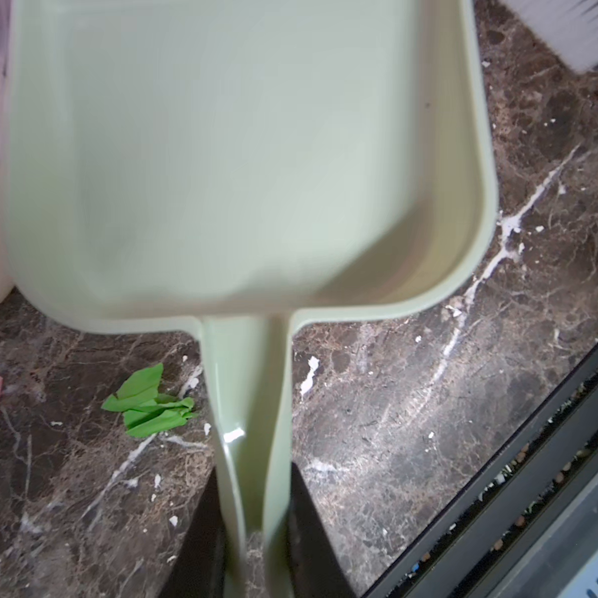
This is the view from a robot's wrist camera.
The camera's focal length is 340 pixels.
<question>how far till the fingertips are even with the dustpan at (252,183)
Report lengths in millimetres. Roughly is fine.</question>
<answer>50mm</answer>
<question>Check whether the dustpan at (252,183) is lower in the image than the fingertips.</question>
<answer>no</answer>
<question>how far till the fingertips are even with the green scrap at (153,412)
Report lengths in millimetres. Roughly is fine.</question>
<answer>134mm</answer>
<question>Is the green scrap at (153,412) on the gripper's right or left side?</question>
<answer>left</answer>
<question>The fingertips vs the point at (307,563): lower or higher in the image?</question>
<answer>higher</answer>
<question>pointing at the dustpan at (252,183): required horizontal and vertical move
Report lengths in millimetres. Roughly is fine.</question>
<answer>1mm right, 67mm up</answer>
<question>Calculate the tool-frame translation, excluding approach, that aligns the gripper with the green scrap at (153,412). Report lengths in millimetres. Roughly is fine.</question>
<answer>77mm left, 110mm down</answer>
